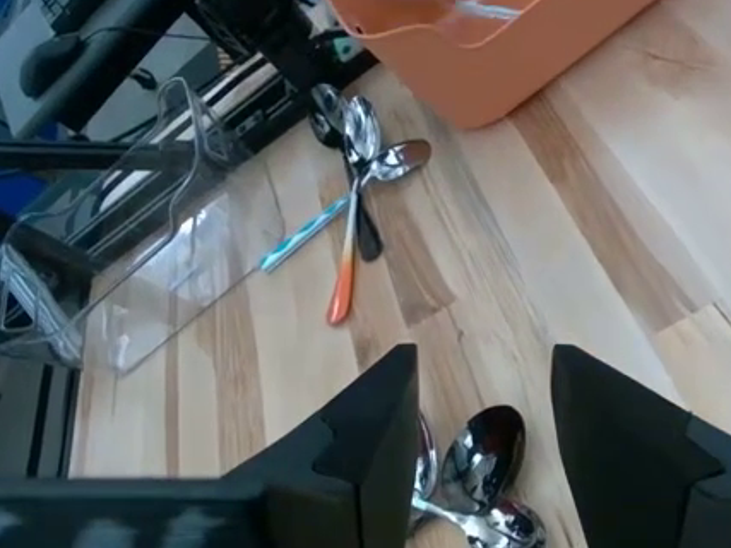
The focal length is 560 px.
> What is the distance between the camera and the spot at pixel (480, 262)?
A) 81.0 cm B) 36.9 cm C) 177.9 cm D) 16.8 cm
B) 36.9 cm
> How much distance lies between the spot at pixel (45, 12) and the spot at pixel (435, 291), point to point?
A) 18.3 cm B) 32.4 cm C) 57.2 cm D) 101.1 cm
D) 101.1 cm
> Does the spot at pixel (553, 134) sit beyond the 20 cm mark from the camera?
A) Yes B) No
A) Yes
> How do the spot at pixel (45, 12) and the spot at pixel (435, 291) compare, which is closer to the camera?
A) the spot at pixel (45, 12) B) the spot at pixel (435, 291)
B) the spot at pixel (435, 291)
